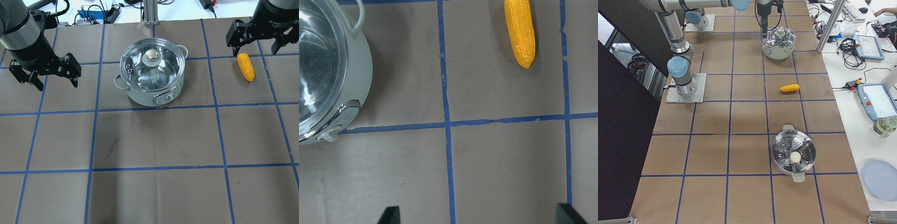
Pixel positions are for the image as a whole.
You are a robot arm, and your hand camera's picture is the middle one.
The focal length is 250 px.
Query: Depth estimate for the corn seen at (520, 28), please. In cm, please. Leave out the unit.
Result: 44.6
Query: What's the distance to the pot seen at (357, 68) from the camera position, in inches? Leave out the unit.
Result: 15.0
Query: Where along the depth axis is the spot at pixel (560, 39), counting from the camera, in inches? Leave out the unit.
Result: 19.1
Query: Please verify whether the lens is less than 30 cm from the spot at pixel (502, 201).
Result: no
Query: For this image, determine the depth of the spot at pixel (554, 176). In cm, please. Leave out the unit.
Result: 49.2
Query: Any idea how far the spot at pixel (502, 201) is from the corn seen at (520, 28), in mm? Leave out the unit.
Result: 326
